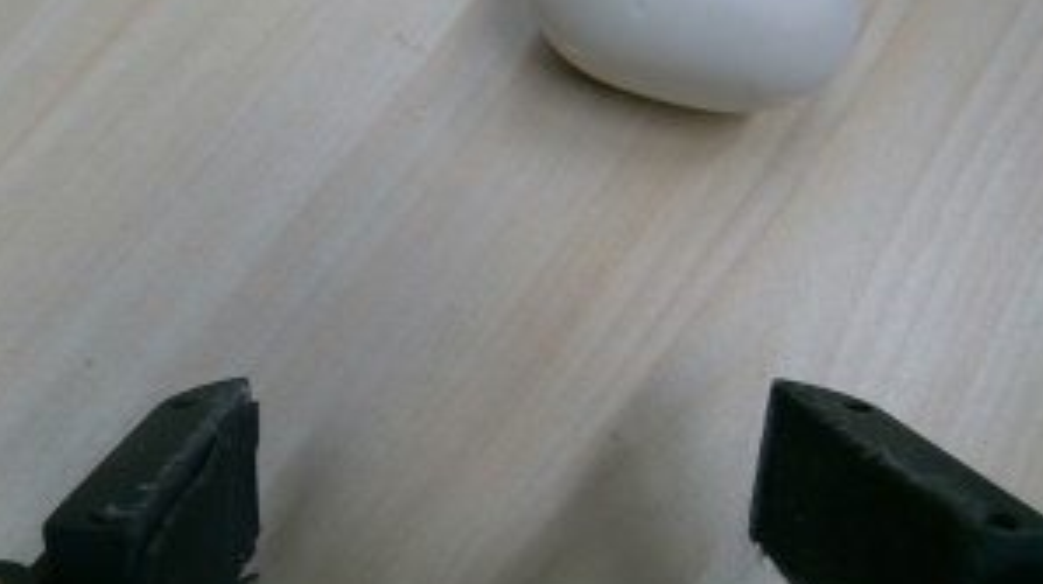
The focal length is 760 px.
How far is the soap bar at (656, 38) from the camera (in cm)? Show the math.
True span ~ 4.6 cm
Edges: (547, 38), (855, 38)
Span in pixels = 855 - 547 = 308 px
Distance from the camera = focal length * true span / span in pixels = 760 * 4.6 / 308 = 11.4 cm
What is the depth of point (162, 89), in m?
0.128
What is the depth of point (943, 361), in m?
0.128
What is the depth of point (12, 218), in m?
0.123
